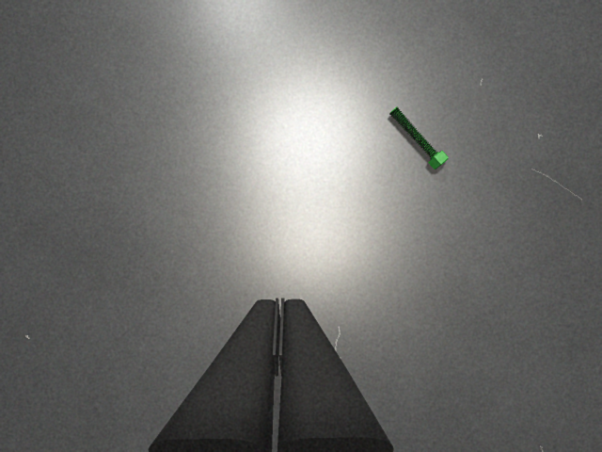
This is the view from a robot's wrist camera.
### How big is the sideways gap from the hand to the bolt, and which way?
right by 7.1cm

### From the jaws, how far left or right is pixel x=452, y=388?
right by 8.7cm

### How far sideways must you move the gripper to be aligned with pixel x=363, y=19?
right by 4.3cm

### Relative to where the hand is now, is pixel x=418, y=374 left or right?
right

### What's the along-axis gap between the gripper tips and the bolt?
approx. 10.9cm

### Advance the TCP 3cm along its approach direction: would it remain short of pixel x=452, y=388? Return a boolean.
false

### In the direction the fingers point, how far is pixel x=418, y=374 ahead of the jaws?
approx. 2.3cm

